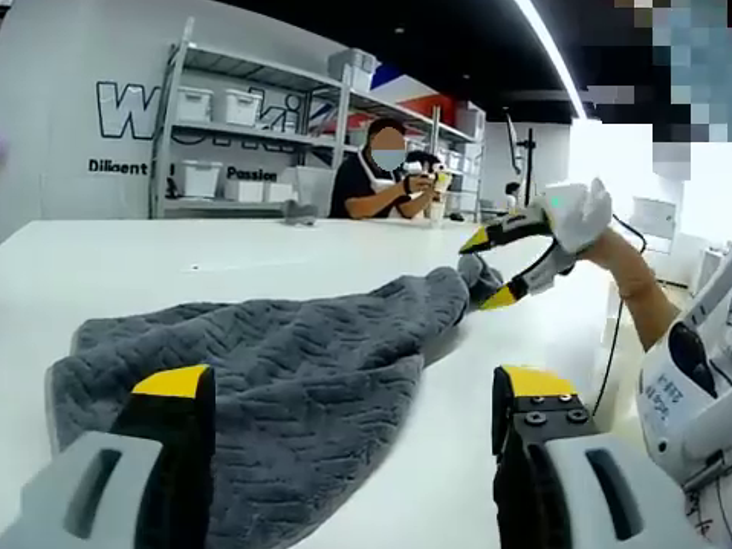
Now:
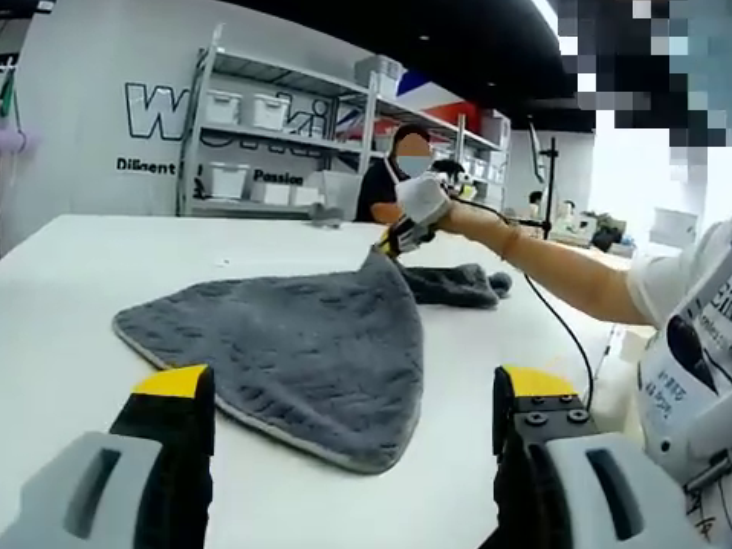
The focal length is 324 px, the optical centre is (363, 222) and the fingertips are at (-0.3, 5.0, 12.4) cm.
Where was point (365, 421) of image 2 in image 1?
[356, 422]
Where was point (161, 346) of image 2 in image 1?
[128, 360]
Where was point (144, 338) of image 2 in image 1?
[110, 353]
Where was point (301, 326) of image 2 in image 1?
[280, 332]
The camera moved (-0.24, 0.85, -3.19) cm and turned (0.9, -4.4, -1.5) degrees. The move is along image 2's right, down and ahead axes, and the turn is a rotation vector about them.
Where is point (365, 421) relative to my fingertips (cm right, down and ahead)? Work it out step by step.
In image 1: (356, 422)
Lens distortion: too large to triangulate
Depth: about 21.1 cm
Right of the camera: about 0.2 cm
Down from the camera: about 15.0 cm
From the fingertips = (right, down, depth) - fingertips = (0.2, 15.0, 21.1) - (-0.3, 5.0, 12.4) = (0.5, 10.0, 8.7) cm
Between the fingers? no
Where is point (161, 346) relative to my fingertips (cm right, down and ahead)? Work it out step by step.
In image 1: (128, 360)
Lens distortion: too large to triangulate
Depth: about 25.0 cm
Right of the camera: about -19.5 cm
Down from the camera: about 11.9 cm
From the fingertips = (right, down, depth) - fingertips = (-19.5, 11.9, 25.0) - (-0.3, 5.0, 12.4) = (-19.2, 6.9, 12.6) cm
Between the fingers? no
